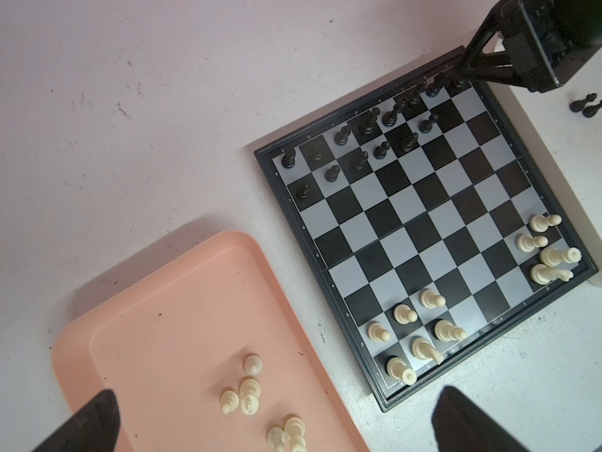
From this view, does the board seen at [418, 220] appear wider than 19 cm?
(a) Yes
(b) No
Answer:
a
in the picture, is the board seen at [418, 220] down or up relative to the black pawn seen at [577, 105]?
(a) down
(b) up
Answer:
a
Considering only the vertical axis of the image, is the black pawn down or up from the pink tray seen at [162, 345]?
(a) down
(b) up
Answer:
b
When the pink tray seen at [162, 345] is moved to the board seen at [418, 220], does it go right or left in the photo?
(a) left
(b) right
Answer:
b
